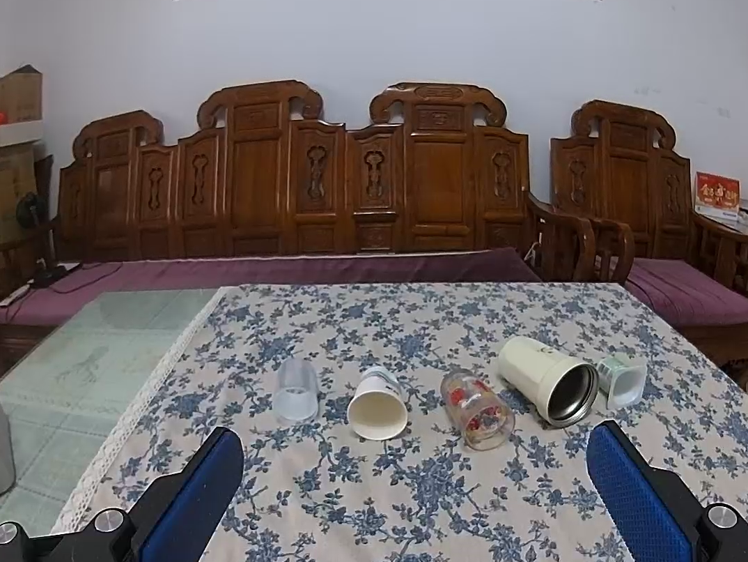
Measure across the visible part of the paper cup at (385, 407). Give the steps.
Real size ≈ 7.1 cm
Opposite edges: (354, 394), (408, 418)
Apparent size = √((408 − 354)² + (418 − 394)²) = 59 px
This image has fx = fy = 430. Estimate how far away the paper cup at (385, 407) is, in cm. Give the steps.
Depth = focal length × real size ÷ apparent size = 430 × 7.1 ÷ 59 = 51.7 cm
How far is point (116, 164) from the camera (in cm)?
146.3
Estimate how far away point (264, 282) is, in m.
1.316
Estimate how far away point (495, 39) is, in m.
1.438
